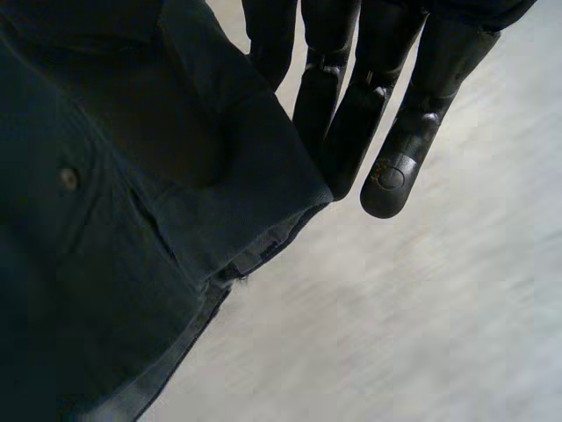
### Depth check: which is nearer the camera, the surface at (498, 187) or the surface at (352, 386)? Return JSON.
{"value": "surface at (352, 386)"}

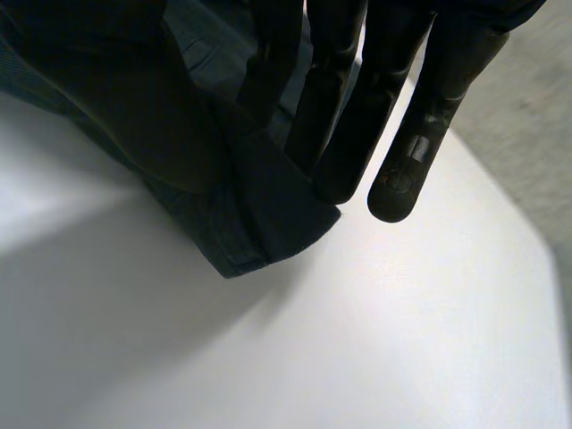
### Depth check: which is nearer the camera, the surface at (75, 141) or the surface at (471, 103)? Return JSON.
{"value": "surface at (75, 141)"}

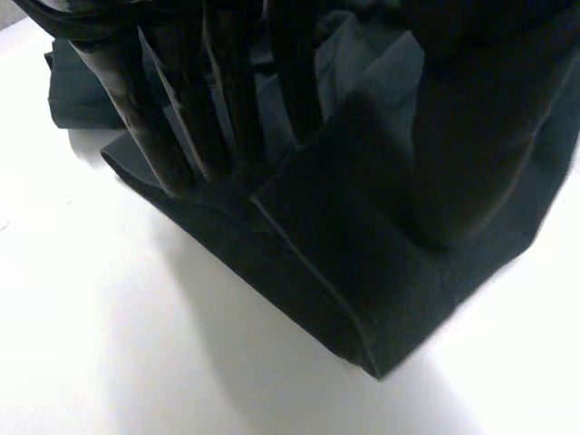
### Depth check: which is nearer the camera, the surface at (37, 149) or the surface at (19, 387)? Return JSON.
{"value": "surface at (19, 387)"}

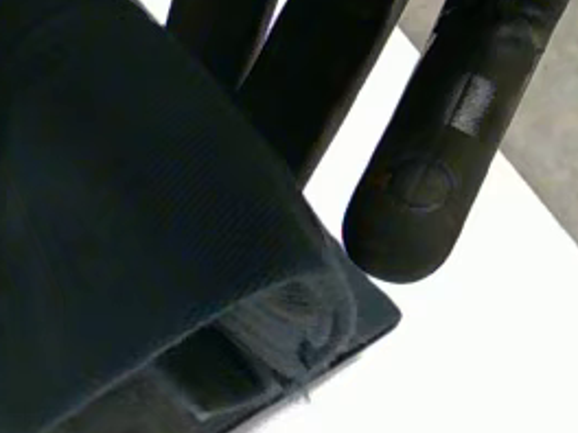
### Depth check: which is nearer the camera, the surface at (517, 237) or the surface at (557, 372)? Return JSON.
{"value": "surface at (557, 372)"}

